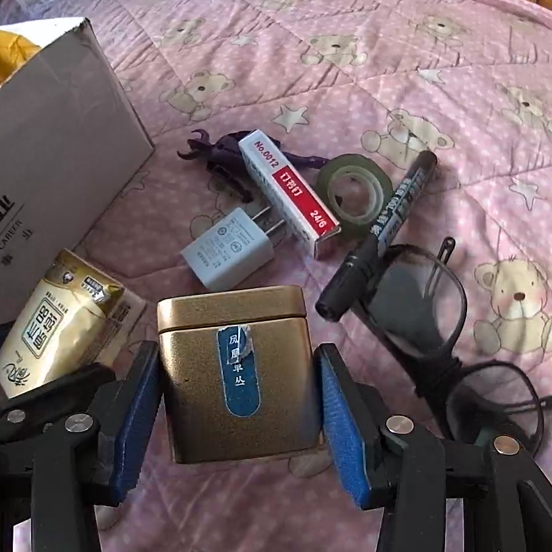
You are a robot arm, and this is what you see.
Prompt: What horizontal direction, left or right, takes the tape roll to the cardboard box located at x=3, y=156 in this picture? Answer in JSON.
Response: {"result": "left"}

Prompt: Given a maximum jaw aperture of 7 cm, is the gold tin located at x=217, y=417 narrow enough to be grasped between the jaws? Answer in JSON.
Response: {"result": true}

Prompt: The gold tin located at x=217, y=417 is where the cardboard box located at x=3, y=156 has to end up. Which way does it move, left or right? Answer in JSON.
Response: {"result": "right"}

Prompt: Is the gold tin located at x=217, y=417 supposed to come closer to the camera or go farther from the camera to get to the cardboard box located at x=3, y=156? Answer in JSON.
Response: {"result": "farther"}

